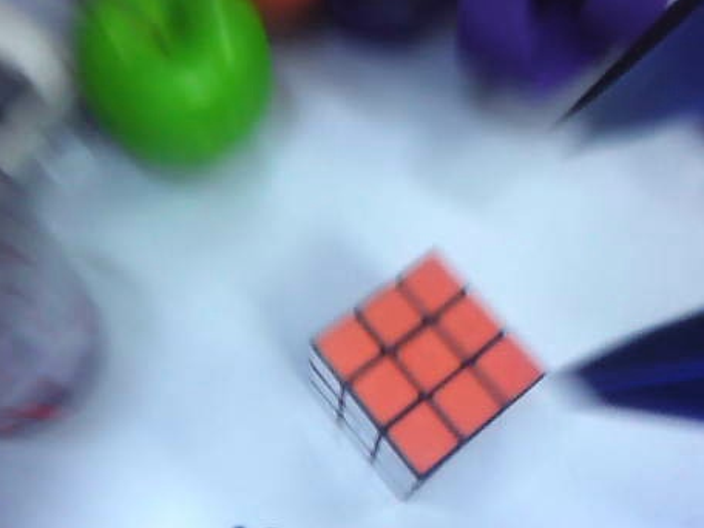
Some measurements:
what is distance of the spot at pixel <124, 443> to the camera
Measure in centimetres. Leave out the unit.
28.1
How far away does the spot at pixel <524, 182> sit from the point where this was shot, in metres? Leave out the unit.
0.333
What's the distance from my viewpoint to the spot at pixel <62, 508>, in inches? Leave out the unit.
10.7
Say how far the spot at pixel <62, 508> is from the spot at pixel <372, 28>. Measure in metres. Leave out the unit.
0.252
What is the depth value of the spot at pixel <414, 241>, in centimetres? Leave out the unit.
31.9
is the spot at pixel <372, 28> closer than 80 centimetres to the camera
Yes.
